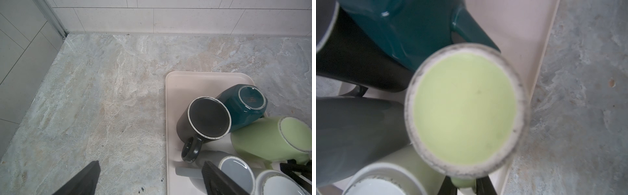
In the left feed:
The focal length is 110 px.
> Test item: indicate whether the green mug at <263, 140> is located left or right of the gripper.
right
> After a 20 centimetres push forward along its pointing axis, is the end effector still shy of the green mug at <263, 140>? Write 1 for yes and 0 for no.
0
